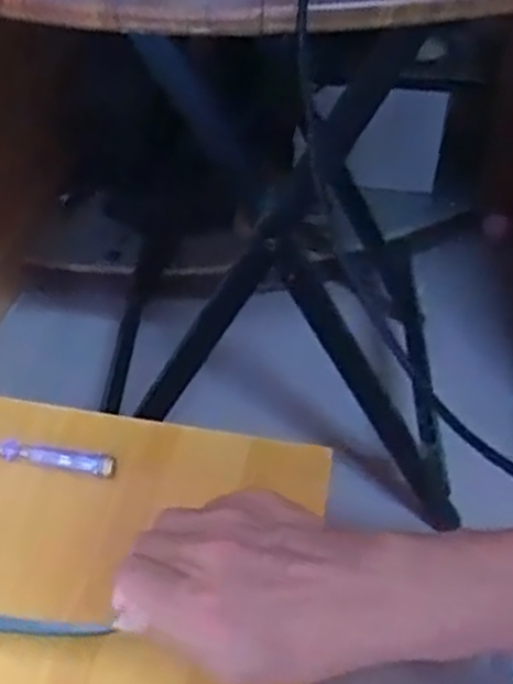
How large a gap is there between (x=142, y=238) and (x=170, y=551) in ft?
3.748

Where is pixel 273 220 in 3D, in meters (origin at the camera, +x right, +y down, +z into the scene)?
(0.024, -0.203, 1.418)

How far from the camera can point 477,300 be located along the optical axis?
1502 millimetres

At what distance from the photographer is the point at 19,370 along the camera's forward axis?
158.9 cm

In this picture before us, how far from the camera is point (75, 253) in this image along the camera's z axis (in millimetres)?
1464

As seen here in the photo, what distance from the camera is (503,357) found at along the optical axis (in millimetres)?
1514

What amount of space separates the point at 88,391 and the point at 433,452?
0.770 m

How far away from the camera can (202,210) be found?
4.685 ft

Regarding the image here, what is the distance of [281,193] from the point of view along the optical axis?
4.469 feet

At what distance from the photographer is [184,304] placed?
152.7 centimetres

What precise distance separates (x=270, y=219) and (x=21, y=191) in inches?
16.62

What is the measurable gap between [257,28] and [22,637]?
1.211 ft

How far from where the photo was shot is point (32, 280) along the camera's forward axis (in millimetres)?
1491

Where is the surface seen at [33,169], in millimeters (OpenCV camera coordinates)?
(-365, -282, 1333)

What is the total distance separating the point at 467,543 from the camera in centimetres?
41.3

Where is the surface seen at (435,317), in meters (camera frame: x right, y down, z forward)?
(0.304, -0.042, 1.509)

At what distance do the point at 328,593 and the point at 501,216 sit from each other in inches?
51.10
